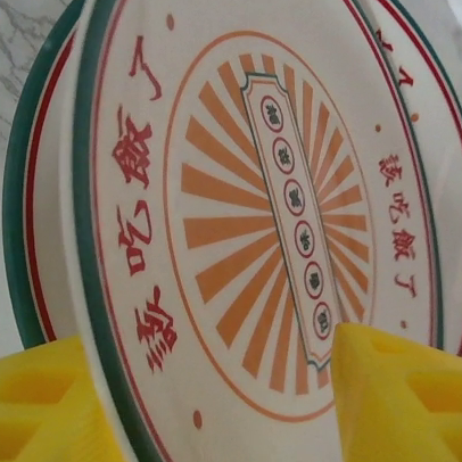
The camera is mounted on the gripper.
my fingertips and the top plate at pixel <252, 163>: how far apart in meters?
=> About 0.067m
